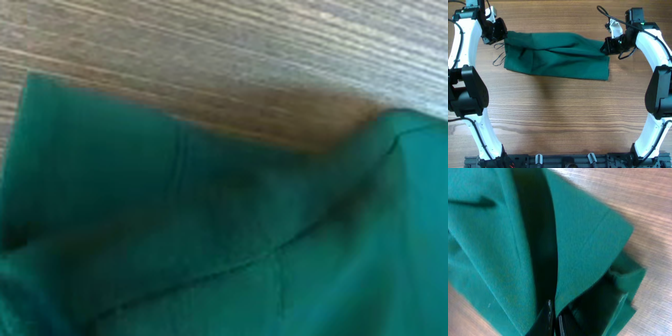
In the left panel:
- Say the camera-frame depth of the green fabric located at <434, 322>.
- 0.240 m
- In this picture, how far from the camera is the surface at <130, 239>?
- 0.186 m
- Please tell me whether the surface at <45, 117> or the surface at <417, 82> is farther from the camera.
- The surface at <417, 82>
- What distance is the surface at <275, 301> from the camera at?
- 0.203 m
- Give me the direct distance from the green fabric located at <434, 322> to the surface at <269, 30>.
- 0.116 m
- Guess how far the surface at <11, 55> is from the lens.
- 0.176 m
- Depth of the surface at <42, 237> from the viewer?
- 0.180 m
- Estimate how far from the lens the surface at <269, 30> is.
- 0.209 m
